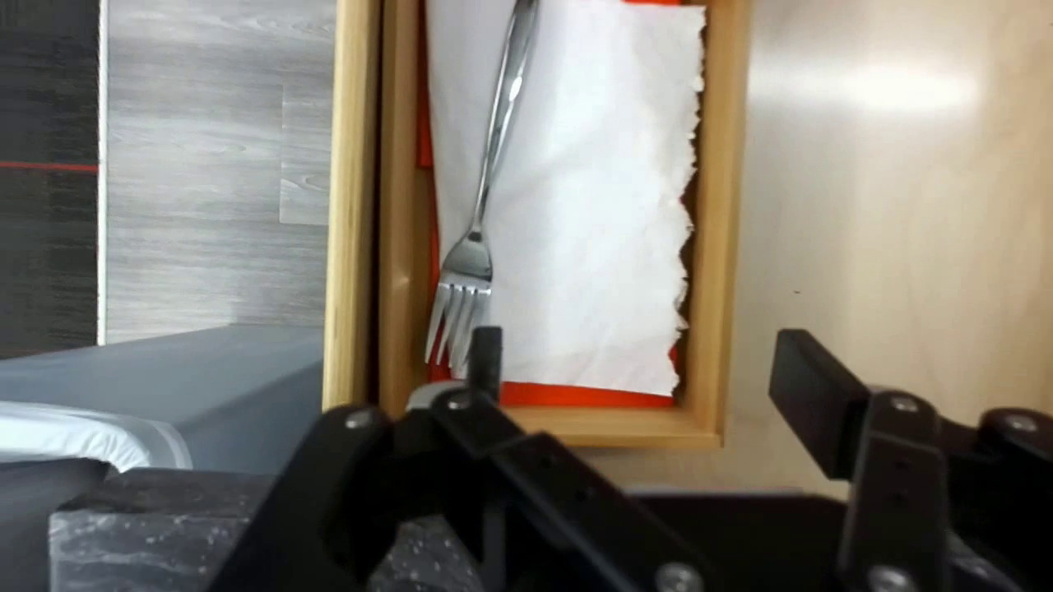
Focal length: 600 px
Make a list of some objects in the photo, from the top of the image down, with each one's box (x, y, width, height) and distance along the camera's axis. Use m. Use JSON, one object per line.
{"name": "white paper towel", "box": [427, 0, 277, 395], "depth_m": 0.303}
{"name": "silver fork", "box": [425, 0, 115, 370], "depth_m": 0.306}
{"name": "wooden tray", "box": [323, 0, 426, 448], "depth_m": 0.262}
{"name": "orange cloth", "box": [417, 0, 264, 408], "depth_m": 0.310}
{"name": "gray trash bin", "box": [0, 326, 322, 264], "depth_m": 0.489}

